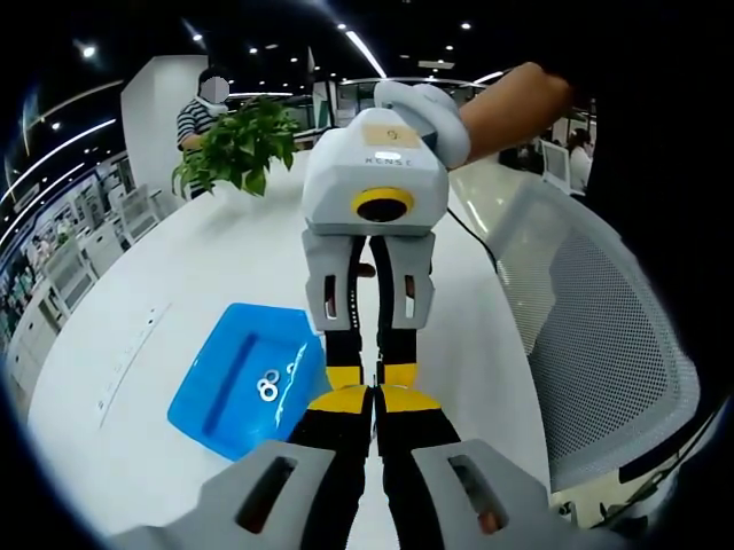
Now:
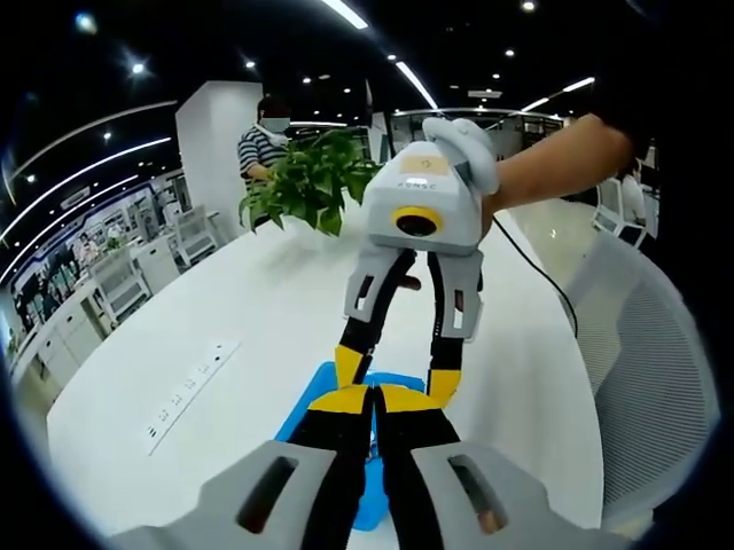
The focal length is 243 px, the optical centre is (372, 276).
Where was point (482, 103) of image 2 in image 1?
[433, 73]
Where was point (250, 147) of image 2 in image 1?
[187, 119]
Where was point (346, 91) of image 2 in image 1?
[293, 60]
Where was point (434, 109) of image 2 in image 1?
[382, 78]
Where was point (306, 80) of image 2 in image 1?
[253, 51]
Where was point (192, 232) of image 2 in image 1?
[135, 213]
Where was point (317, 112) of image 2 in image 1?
[262, 83]
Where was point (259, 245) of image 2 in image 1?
[193, 214]
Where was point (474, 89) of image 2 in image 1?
[425, 60]
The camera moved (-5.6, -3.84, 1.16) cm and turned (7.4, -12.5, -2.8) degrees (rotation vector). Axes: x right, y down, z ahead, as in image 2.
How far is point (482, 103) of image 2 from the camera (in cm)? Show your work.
In image 1: (433, 73)
Lens distortion: too large to triangulate
Depth ~ 409.8 cm
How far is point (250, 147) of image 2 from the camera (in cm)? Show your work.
In image 1: (187, 119)
Lens distortion: too large to triangulate
Depth ~ 120.5 cm
